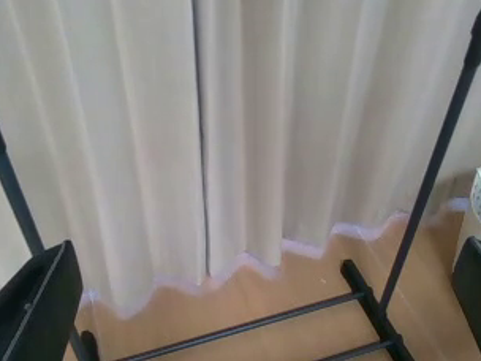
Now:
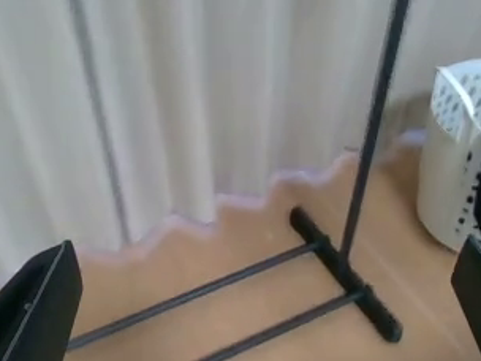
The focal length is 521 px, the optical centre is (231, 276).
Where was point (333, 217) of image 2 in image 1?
[378, 271]
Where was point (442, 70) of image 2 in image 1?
[479, 171]
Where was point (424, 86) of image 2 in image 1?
[470, 169]
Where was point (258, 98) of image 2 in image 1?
[326, 174]
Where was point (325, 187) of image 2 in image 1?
[375, 243]
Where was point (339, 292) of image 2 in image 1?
[374, 338]
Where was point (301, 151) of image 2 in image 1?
[358, 212]
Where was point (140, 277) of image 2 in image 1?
[212, 305]
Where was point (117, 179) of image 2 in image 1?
[206, 229]
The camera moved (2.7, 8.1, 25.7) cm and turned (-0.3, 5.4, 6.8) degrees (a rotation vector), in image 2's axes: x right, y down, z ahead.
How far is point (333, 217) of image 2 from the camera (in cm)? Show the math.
In image 1: (378, 271)
Lens distortion: small
With the camera's turn undone = (378, 271) rotated by (0.3, -5.4, -6.8) degrees = (325, 254)
Parallax in y = 254 − 217 = 37 px
Pixels from centre = 254 − 276 = -22 px
Depth = (focal length × move down − pixels from centre × move ahead) / parallax = (521 × 8.1 − (-22) × 25.7) / 37 = (4220.1 − (-565.4)) / 37 = 4785.5 / 37 = 129.3 cm
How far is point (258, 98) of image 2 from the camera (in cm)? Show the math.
In image 1: (326, 174)
Lens distortion: small
With the camera's turn undone = (326, 174) rotated by (0.3, -5.4, -6.8) degrees = (263, 165)
Parallax in y = 165 − 98 = 67 px
Pixels from centre = 165 − 276 = -111 px
Depth = (focal length × move down − pixels from centre × move ahead) / parallax = (521 × 8.1 − (-111) × 25.7) / 67 = (4220.1 − (-2852.7)) / 67 = 7072.8 / 67 = 105.6 cm
